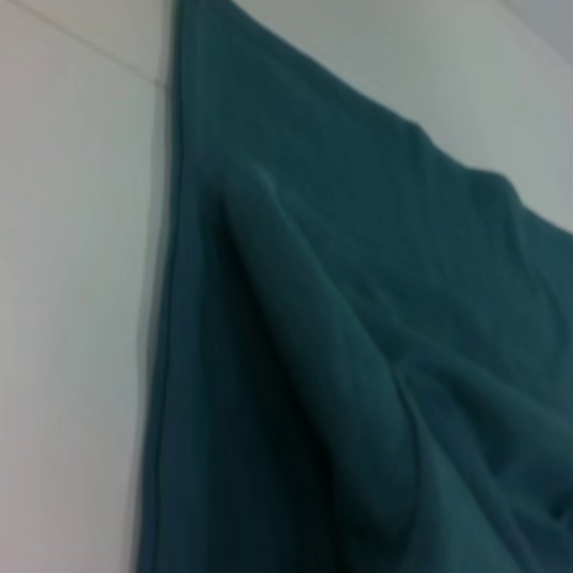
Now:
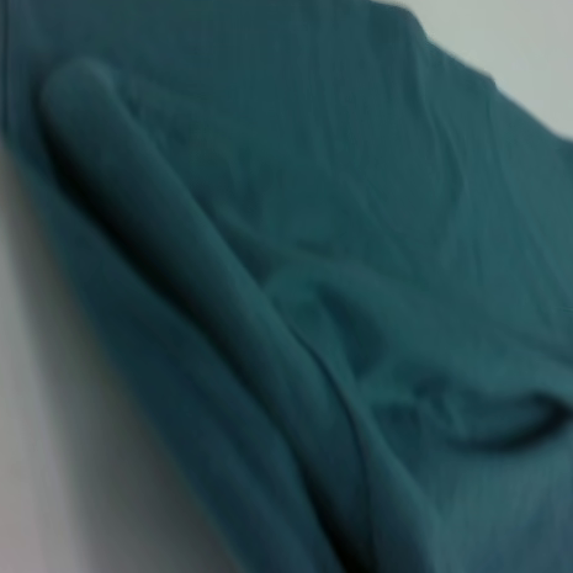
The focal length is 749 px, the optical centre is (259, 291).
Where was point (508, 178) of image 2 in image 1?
out of view
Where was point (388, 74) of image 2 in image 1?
[492, 234]
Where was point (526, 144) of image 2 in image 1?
out of view
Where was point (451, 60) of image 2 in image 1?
[546, 225]
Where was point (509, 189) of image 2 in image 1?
out of view
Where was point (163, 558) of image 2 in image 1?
out of view
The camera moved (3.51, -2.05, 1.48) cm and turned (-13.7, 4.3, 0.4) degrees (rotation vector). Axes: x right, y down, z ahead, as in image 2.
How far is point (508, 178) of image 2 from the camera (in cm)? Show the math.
Same point in image 1: out of view, so can't triangulate
Depth ≈ 51.7 cm
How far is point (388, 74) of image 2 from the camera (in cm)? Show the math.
Same point in image 1: (492, 234)
Lens distortion: small
Corrected for the turn = (492, 234) rotated by (13.7, -4.3, -0.4) degrees = (440, 48)
Disparity in x = 440 − 388 = 52 px
Pixels from centre = 440 − 259 = 181 px
Depth = (focal length × move right − pixels from centre × move ahead) / disparity = (749 × 3.51 − 181 × 1.48) / 52 = (2628.99 − 267.88) / 52 = 2361.11 / 52 = 45.4 cm
